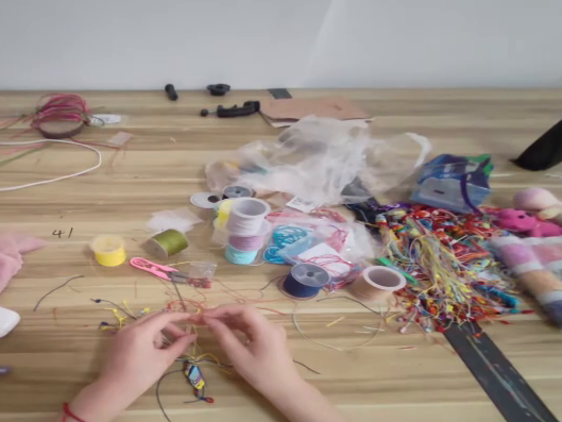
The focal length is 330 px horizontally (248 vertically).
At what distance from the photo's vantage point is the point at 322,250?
526 mm

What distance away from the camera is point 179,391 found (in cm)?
29.4

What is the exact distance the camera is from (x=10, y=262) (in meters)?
0.37

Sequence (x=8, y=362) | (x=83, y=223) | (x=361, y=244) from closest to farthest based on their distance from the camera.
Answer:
1. (x=8, y=362)
2. (x=83, y=223)
3. (x=361, y=244)

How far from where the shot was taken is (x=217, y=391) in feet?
1.00

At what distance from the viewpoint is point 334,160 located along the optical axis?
63.6 centimetres

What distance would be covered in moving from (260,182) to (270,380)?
41.3 centimetres

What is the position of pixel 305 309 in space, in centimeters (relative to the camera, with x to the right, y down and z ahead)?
(3.4, 16.5, 44.0)

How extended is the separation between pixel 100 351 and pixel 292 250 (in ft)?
1.07

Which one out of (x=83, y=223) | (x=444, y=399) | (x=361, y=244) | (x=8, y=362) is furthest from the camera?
(x=361, y=244)

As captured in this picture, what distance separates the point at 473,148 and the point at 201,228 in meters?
0.68

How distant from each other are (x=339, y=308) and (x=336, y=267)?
0.08 metres

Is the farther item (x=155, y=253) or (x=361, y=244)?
(x=361, y=244)

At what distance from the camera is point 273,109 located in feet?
3.28

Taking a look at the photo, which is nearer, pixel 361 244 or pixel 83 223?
pixel 83 223

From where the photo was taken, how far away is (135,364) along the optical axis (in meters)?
0.26

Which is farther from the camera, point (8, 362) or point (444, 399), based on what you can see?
point (444, 399)

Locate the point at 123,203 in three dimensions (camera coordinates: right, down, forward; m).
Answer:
(-0.265, -0.029, 0.551)

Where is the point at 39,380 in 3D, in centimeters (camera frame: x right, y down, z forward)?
(-24.4, 23.1, 25.5)

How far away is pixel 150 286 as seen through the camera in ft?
1.33

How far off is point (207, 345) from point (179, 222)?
26.7 centimetres

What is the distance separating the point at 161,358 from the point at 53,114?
30.66 inches

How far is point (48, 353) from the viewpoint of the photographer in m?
0.28
